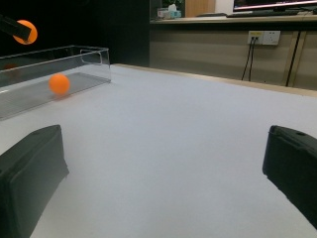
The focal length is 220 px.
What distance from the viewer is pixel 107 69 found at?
1.565ft

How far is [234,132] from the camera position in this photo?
283mm

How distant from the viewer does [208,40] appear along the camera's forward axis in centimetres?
159.1

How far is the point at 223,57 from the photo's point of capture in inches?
61.83

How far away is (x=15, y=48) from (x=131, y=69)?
1.453 feet

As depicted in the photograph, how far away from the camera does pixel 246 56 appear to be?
147.8cm

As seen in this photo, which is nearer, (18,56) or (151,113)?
(151,113)

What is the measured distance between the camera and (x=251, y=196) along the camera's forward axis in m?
0.188

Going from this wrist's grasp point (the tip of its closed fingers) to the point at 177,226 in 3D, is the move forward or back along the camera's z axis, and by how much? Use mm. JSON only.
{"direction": "forward", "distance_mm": 50}

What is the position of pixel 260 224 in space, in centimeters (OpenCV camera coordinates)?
(7.5, 7.8, 16.4)

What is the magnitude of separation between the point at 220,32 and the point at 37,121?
1.471m

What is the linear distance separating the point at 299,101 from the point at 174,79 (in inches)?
9.48

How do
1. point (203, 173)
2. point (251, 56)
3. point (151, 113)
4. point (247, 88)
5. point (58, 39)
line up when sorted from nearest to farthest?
1. point (203, 173)
2. point (151, 113)
3. point (247, 88)
4. point (58, 39)
5. point (251, 56)

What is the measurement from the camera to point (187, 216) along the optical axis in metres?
0.171

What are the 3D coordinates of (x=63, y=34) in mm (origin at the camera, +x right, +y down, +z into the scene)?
(-368, -329, 807)

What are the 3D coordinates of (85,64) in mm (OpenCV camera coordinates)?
(-149, -111, 430)

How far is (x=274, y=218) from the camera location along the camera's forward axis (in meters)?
0.168

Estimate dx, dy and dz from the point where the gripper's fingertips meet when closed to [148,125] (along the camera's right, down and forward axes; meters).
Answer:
(-0.015, 0.001, 0.194)

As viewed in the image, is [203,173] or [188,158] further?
[188,158]

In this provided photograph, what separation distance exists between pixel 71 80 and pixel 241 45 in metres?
1.345

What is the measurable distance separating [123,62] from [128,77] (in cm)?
59.3

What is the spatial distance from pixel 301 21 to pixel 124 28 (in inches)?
38.05

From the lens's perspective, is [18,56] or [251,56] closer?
[18,56]

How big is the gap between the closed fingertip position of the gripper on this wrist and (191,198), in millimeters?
99

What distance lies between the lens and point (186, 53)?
5.707 ft

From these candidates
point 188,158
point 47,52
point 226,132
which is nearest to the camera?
point 188,158

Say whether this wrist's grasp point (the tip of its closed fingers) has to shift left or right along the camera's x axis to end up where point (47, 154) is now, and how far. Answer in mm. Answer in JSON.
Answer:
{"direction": "left", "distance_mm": 41}
